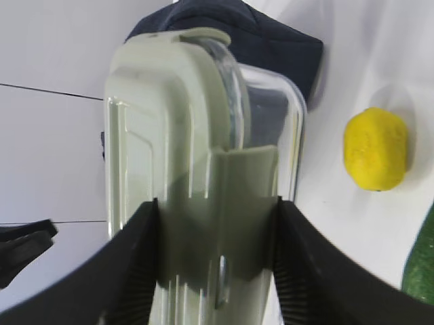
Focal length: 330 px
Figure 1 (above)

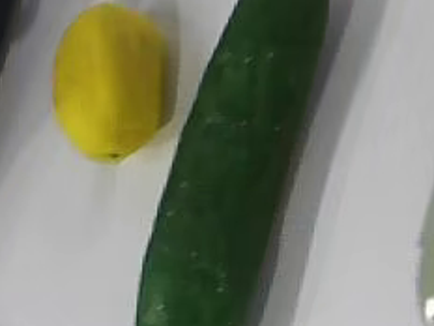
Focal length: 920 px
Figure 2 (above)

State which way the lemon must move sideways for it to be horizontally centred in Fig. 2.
right
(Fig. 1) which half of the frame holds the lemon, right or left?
right
